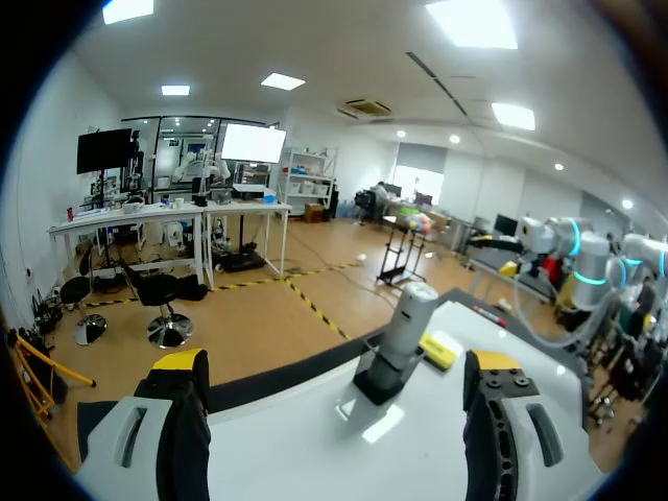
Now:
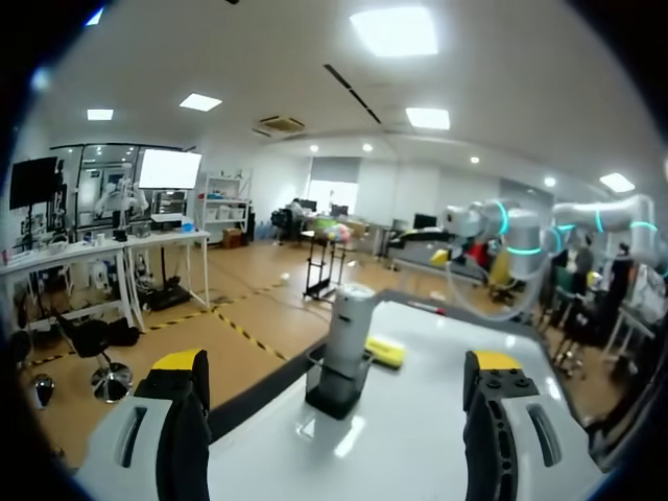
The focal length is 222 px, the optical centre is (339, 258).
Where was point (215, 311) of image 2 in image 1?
[287, 280]
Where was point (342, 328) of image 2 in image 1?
[402, 322]
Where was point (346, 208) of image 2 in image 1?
[430, 197]
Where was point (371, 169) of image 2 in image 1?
[457, 161]
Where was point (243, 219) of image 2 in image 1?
[327, 196]
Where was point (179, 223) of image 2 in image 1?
[260, 194]
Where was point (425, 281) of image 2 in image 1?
[496, 286]
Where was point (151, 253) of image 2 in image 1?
[230, 219]
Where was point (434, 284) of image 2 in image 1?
[505, 291]
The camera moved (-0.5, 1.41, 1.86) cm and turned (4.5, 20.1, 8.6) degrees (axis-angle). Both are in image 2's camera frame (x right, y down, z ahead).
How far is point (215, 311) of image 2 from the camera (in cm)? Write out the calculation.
Same point in image 1: (287, 280)
Lens distortion: too large to triangulate
Depth ≈ 184.3 cm
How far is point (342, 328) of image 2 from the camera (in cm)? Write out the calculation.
Same point in image 1: (402, 322)
Lens distortion: small
With the camera's turn undone = (402, 322) rotated by (-4.5, -20.1, -8.6) degrees = (333, 334)
Shift in x = 333 - 342 = -9 px, too small to triangulate
Depth ≈ 25.1 cm
